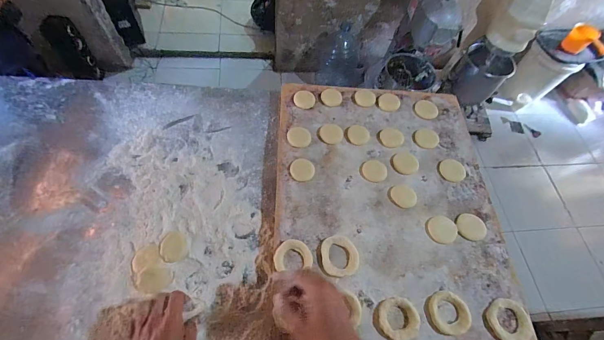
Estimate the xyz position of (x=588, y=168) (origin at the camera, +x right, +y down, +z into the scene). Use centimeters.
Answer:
(201.9, -1.3, 206.8)

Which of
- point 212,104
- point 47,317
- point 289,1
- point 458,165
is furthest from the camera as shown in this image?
point 289,1

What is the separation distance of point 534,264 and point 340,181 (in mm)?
1487

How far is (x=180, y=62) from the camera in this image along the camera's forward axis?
2045 mm

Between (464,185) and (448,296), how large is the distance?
0.228 metres

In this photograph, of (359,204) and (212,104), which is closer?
(359,204)

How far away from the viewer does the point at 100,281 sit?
1.566 feet

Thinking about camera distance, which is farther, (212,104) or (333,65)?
(333,65)

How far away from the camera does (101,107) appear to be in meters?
0.635

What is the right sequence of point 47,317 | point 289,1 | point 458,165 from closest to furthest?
point 47,317 < point 458,165 < point 289,1

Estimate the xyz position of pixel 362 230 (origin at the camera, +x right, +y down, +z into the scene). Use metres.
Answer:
(0.108, 0.108, 0.526)

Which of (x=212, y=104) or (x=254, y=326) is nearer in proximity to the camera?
(x=254, y=326)

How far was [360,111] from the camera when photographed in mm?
670

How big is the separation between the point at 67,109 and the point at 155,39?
5.642 feet

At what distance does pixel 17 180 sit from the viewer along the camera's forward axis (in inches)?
21.11

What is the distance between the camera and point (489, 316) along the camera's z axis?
0.467m

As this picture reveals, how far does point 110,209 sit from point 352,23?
1.765 m

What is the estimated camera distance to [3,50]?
0.762 metres

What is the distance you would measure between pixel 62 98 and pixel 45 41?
127.4 cm

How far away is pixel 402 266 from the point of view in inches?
19.76

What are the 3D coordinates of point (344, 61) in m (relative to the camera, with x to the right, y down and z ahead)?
(0.269, -0.685, 1.853)

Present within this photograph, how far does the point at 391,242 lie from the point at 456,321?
0.493 feet

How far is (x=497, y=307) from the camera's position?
18.52 inches
